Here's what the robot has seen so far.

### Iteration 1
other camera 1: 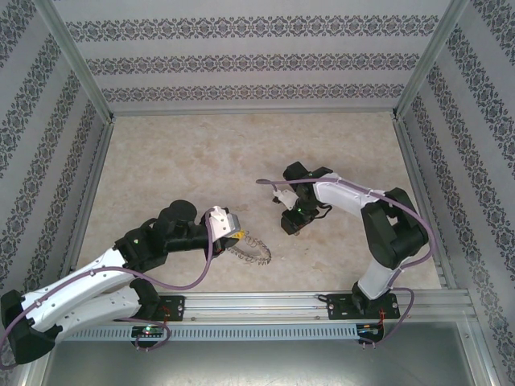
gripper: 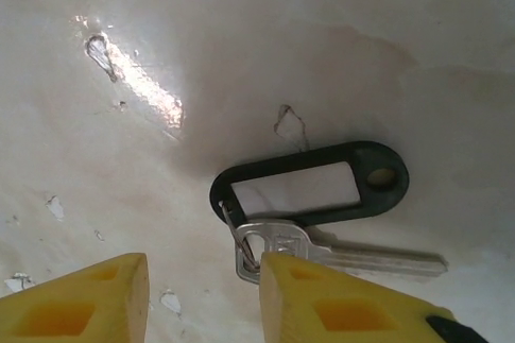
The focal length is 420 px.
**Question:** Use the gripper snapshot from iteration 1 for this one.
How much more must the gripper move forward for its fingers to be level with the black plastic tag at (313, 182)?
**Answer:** Around 1.9 centimetres to go.


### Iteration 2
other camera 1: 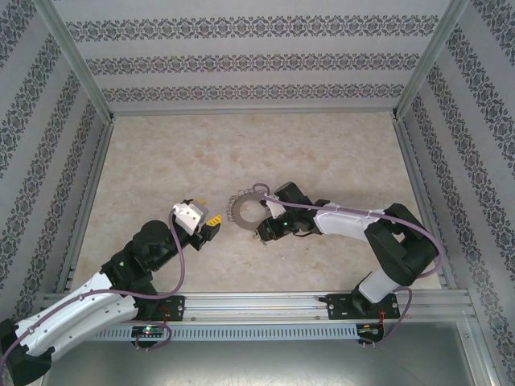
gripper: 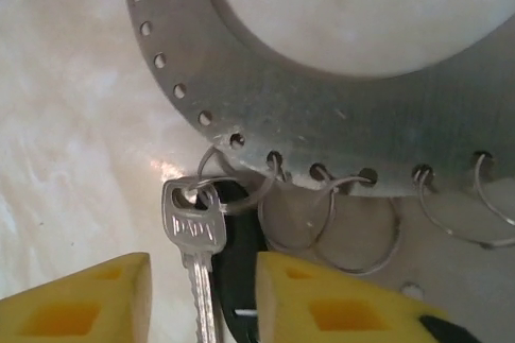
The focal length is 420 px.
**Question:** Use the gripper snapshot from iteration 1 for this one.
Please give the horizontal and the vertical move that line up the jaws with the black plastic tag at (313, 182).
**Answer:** Translate 2.8 centimetres to the right and 1.1 centimetres up.

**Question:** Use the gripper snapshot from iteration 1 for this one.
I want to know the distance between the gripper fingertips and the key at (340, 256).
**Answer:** Close to 4.1 centimetres.

